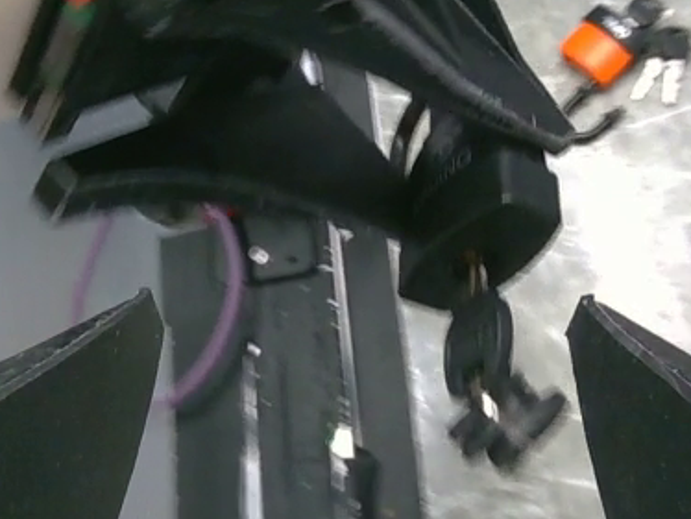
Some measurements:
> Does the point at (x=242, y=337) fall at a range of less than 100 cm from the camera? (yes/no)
Yes.
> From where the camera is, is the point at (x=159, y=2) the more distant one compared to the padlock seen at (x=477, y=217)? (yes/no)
No.
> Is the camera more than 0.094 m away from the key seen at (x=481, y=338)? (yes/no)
Yes.
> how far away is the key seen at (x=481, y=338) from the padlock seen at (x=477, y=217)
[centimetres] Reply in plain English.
The straight-line distance between the padlock seen at (x=477, y=217) and the key seen at (x=481, y=338) is 3.1 cm.
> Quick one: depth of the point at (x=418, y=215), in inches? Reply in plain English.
The distance from the camera to the point at (x=418, y=215) is 8.5 in.
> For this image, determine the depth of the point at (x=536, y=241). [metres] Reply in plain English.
Relative to the camera, the point at (x=536, y=241) sits at a depth of 0.193 m.
